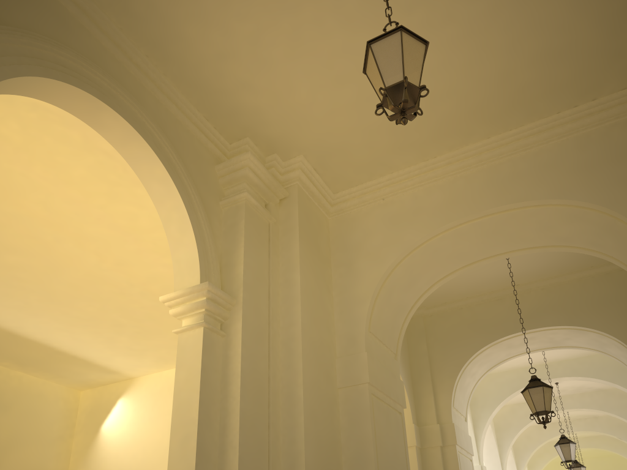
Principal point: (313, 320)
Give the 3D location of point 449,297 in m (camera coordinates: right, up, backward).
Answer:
(2.89, 0.50, -11.44)

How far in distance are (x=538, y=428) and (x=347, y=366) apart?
17649mm

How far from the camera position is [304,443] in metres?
5.98

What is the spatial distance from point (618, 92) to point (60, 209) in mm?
8051

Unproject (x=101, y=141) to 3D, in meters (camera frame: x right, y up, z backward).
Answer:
(-2.84, 2.41, -7.20)

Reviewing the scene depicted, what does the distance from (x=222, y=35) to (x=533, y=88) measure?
3.73 metres

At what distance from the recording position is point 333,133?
7072 mm

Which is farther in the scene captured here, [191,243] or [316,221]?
[316,221]

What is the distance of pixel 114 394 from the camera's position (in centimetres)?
1580

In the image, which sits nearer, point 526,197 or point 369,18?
point 369,18

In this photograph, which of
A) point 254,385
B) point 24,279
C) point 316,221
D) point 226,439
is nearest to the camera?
point 226,439

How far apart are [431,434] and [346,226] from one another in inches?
194

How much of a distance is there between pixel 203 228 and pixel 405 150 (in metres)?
3.06

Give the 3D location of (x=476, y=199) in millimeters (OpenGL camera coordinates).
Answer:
(2194, 1629, -7235)

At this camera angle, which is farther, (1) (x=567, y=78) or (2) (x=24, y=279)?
(2) (x=24, y=279)

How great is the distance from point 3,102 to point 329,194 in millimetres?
4388

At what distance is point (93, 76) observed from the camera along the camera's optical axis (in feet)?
17.1

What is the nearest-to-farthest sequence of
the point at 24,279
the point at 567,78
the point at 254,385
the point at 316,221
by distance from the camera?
the point at 254,385, the point at 567,78, the point at 316,221, the point at 24,279

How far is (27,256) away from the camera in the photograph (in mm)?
9665

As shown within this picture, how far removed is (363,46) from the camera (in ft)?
19.4

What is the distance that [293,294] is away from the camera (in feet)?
22.4

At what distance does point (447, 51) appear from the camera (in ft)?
19.7

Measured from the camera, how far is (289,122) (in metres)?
6.88
